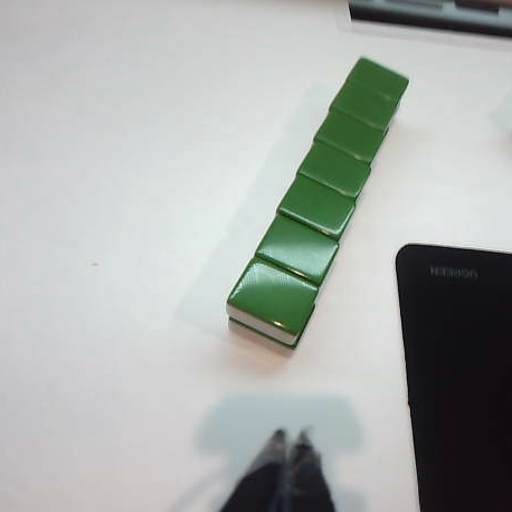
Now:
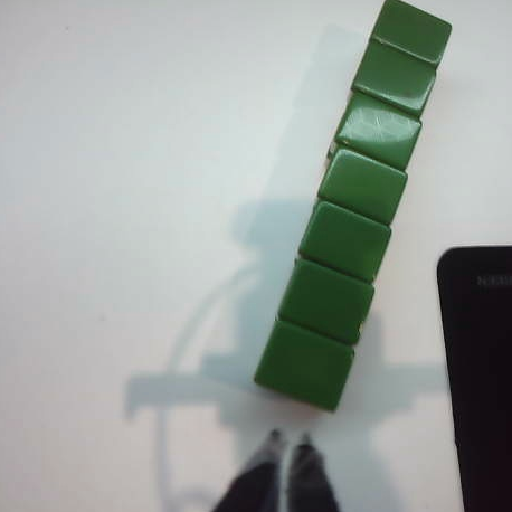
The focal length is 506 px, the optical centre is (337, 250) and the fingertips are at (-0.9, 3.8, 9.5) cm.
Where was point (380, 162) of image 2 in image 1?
[349, 156]
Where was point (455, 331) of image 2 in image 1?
[410, 308]
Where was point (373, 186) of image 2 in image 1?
[342, 170]
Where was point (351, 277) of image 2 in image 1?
[319, 233]
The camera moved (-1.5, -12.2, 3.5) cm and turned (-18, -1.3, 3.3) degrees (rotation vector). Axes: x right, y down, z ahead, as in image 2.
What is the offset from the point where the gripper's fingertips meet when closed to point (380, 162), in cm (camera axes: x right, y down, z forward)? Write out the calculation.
Same point in image 1: (349, 156)
Lens distortion: small
Corrected for the turn = (349, 156) rotated by (18, 1.3, -3.3) degrees = (352, -26)
Disparity in y = -26 - 162 = -188 px
Pixels from centre = -26 - 250 = -276 px
Depth = (focal length · move down - pixels from centre · move ahead) / disparity = (506 · (-12.2) - (-276) · 3.5) / (-188) = (-6173.2 - (-966)) / (-188) = -5207.2 / (-188) = 27.7 cm
Right of the camera = (x - centre x) · depth / focal length = (380 - 337) · 27.7 / 506 = 2.4 cm
Down from the camera = (y - centre y) · depth / focal length = (162 - 250) · 27.7 / 506 = -4.8 cm
From the fingertips = (right, down, depth) - fingertips = (2.4, -4.8, 27.7) - (-0.9, 3.8, 9.5) = (3.3, -8.6, 18.2) cm
Between the fingers? no
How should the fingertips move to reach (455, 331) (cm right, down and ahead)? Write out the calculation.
Same point in image 1: (410, 308)
Lens distortion: small
Corrected for the turn = (410, 308) rotated by (18, 1.3, -3.3) degrees = (422, 143)
Disparity in y = 143 - 331 = -188 px
Pixels from centre = 143 - 250 = -107 px
Depth = (focal length · move down - pixels from centre · move ahead) / disparity = (506 · (-12.2) - (-107) · 3.5) / (-188) = (-6173.2 - (-374.5)) / (-188) = -5798.7 / (-188) = 30.8 cm
Right of the camera = (x - centre x) · depth / focal length = (455 - 337) · 30.8 / 506 = 7.2 cm
Down from the camera = (y - centre y) · depth / focal length = (331 - 250) · 30.8 / 506 = 4.9 cm
From the fingertips = (right, down, depth) - fingertips = (7.2, 4.9, 30.8) - (-0.9, 3.8, 9.5) = (8.1, 1.1, 21.3) cm
Between the fingers? no
